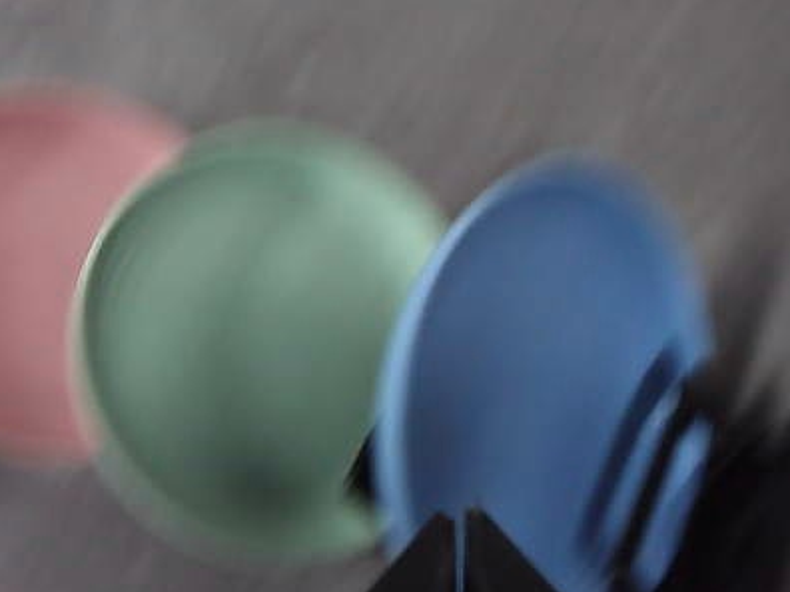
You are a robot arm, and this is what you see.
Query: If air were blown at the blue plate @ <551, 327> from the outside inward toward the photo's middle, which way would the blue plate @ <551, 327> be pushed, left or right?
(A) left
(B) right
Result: A
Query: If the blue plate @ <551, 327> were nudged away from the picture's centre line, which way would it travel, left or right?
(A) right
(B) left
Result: A
